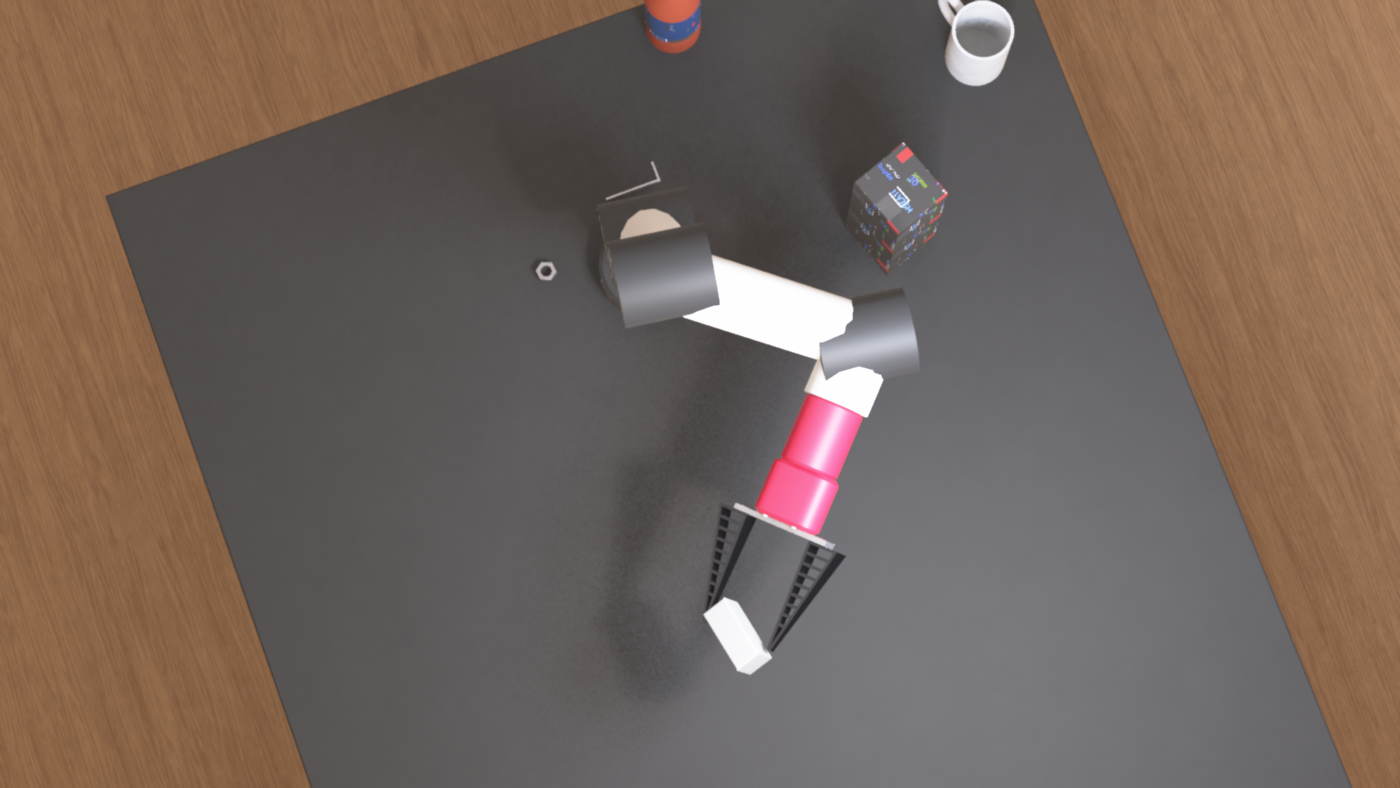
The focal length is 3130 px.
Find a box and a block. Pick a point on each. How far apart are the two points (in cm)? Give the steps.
Box: at (895, 208), depth ≈ 319.9 cm
Block: at (737, 636), depth ≈ 307.2 cm
Difference in the image plane ≈ 45.8 cm
Depth difference = 319.9 - 307.2 = 12.7 cm
Straight-line distance = sqrt(difference in the image plane^2 + depth difference^2) = sqrt(45.8^2 + 12.7^2) = 47.5 cm
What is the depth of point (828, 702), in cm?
332.2
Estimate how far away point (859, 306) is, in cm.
306.9
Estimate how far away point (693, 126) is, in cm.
343.0
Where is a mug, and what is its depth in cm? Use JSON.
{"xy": [977, 40], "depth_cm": 344.2}
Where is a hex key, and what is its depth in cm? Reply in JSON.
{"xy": [640, 186], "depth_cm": 341.5}
